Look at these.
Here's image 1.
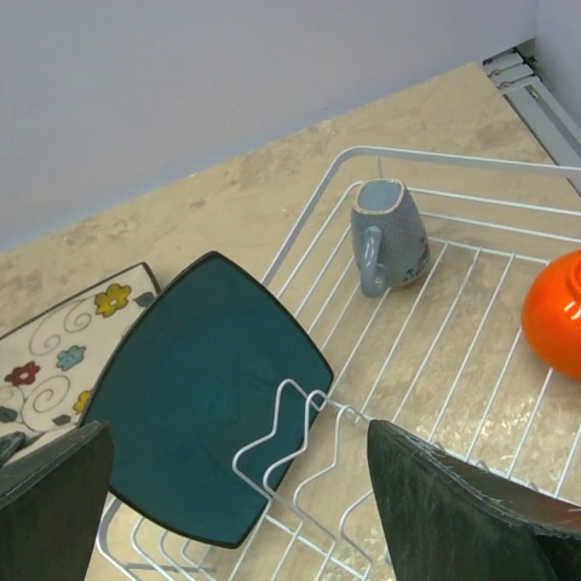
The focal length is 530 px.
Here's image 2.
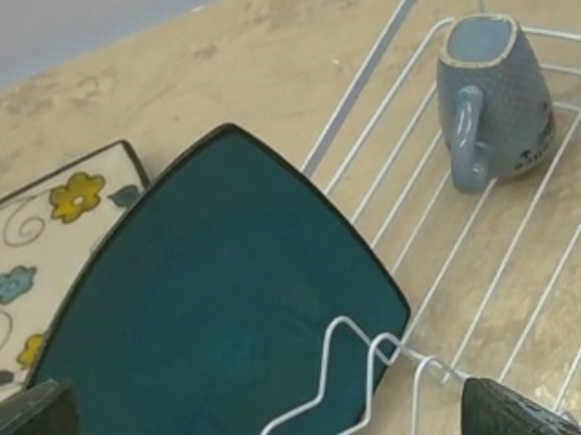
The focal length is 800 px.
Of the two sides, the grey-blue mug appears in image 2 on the right.
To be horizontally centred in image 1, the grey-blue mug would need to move left.
